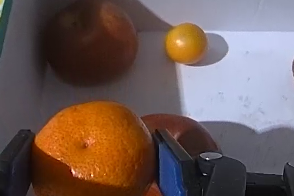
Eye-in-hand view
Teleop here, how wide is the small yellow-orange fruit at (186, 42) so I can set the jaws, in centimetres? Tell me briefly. The small yellow-orange fruit at (186, 42) is roughly 3.4 cm across.
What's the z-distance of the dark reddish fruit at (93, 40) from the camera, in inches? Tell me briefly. The depth of the dark reddish fruit at (93, 40) is 11.0 in.
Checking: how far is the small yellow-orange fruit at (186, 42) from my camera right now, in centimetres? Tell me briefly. The camera sees the small yellow-orange fruit at (186, 42) at a depth of 30.1 cm.
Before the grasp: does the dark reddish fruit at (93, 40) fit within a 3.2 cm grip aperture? No.
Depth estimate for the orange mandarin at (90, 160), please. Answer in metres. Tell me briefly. Looking through the camera, the orange mandarin at (90, 160) is about 0.120 m away.
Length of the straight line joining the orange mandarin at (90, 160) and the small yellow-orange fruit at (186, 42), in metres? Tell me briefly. Straight-line distance, the orange mandarin at (90, 160) to the small yellow-orange fruit at (186, 42): 0.198 m.
